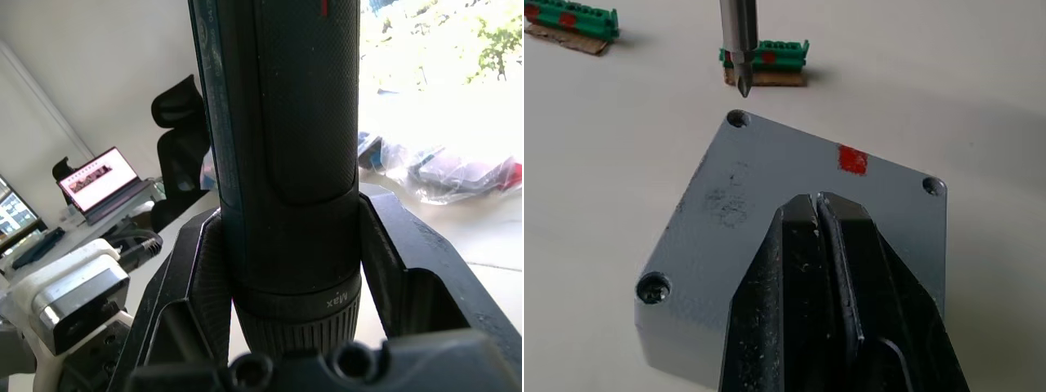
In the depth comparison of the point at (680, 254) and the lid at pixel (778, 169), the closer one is the point at (680, 254).
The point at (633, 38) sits 0.234 m from the camera.
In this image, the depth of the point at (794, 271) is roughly 0.067 m.
